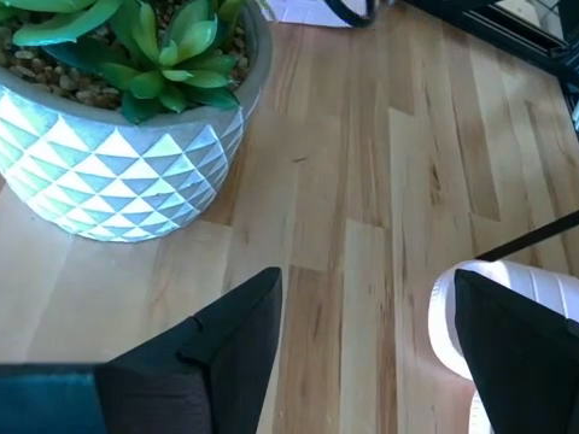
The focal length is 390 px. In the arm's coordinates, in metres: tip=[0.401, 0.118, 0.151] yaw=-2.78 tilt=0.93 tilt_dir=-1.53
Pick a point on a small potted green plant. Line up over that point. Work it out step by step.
Small potted green plant: pixel (107, 84)
Where the gripper would land: (251, 372)
Offset right in the image ≈ -0.091 m
Offset up in the image ≈ 0.079 m
Image right, in the arm's axes = (cos(yaw), sin(yaw)) = (cos(-2.78), sin(-2.78)) = (-0.935, -0.354)
Image up, in the arm's axes = (-sin(yaw), cos(yaw)) = (0.354, -0.935)
Move = offset right × image right + offset up × image up = -0.091 × (-0.935, -0.354) + 0.079 × (0.354, -0.935) = (0.113, -0.042) m
Goal = tip + move = (0.401, 0.118) + (0.113, -0.042) = (0.514, 0.076) m
Distance to move = √(0.113² + (-0.042)²) = 0.121 m
Lined up to begin with (within 0.02 m)? 0.121 ≥ 0.02, so no
